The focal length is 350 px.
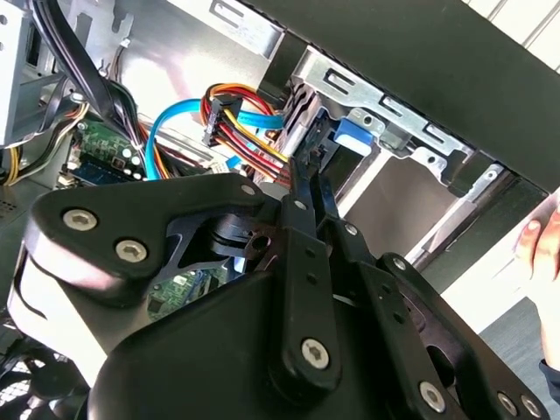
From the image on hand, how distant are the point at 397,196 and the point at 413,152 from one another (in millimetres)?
95

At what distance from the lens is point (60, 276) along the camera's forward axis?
0.068 m

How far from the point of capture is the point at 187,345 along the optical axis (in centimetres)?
6.3

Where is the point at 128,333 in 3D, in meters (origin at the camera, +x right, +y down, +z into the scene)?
(-0.029, 0.024, 0.067)

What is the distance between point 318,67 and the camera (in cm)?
12.8

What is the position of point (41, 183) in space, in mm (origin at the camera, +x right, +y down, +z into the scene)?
(-236, -25, 341)

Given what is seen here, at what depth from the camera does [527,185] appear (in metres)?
0.146

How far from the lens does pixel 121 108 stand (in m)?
0.229

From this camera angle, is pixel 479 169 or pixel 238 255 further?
pixel 479 169

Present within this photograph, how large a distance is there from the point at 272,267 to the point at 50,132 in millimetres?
308

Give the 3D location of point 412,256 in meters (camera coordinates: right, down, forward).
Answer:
(0.067, 0.024, 0.174)

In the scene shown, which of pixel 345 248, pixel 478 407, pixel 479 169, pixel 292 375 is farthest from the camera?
pixel 479 169

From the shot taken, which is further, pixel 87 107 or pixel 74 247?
pixel 87 107

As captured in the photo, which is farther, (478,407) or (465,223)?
(465,223)

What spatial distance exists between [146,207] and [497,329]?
1.948 metres

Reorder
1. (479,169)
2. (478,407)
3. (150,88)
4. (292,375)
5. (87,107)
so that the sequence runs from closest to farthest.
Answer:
(292,375), (478,407), (479,169), (87,107), (150,88)

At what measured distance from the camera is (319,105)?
162mm

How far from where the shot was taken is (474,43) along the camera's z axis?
120 millimetres

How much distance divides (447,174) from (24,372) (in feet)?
1.341

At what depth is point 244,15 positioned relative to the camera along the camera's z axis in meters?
0.118

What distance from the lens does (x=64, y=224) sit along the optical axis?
2.72 inches

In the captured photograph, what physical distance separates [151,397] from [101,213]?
0.135 ft

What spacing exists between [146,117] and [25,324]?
0.260 m
